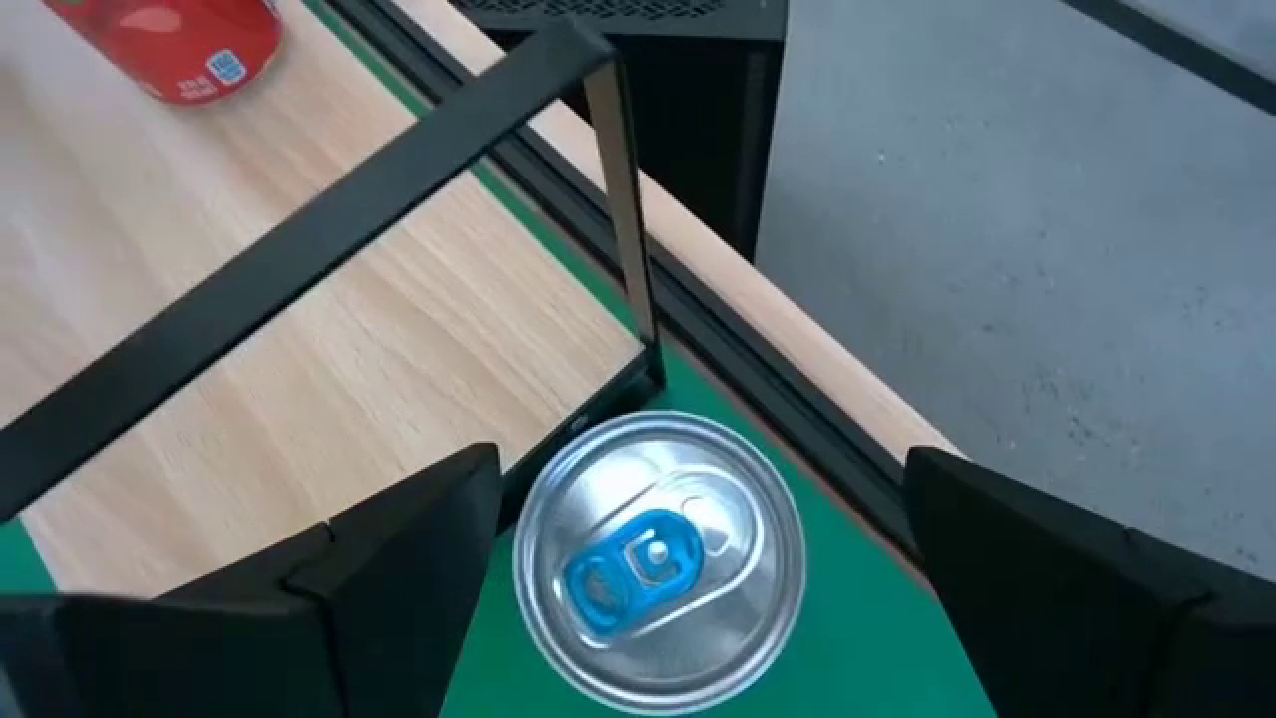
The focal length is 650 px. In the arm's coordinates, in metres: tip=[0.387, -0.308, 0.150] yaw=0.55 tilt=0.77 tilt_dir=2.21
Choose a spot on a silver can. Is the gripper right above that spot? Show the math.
Silver can: pixel (658, 539)
Spot straight below the gripper: (708, 484)
Gap right in the picture ≈ -0.009 m
Gap up in the picture ≈ -0.010 m
Picture right, in the arm's axes = (cos(yaw), sin(yaw)) = (cos(0.55), sin(0.55)) = (0.853, 0.523)
Picture up, in the arm's axes = (-sin(yaw), cos(yaw)) = (-0.523, 0.853)
Move = gap right × picture right + gap up × picture up = -0.009 × (0.853, 0.523) + (-0.010) × (-0.523, 0.853) = (-0.002, -0.013) m
Goal = tip + move = (0.387, -0.308) + (-0.002, -0.013) = (0.385, -0.321) m
Length of the move = √((-0.002)² + (-0.013)²) = 0.013 m
Lined up (within 0.02 m)? 0.013 < 0.02, so yes
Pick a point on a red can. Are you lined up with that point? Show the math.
Red can: pixel (192, 46)
Spot straight below the gripper: (708, 484)
Gap right in the picture ≈ -0.186 m
Gap up in the picture ≈ 0.179 m
Picture right, in the arm's axes = (cos(yaw), sin(yaw)) = (cos(0.55), sin(0.55)) = (0.853, 0.523)
Picture up, in the arm's axes = (-sin(yaw), cos(yaw)) = (-0.523, 0.853)
Move = gap right × picture right + gap up × picture up = -0.186 × (0.853, 0.523) + 0.179 × (-0.523, 0.853) = (-0.252, 0.055) m
Goal = tip + move = (0.387, -0.308) + (-0.252, 0.055) = (0.135, -0.253) m
Length of the move = √((-0.252)² + 0.055²) = 0.258 m
Lined up (within 0.02 m)? 0.258 ≥ 0.02, so no
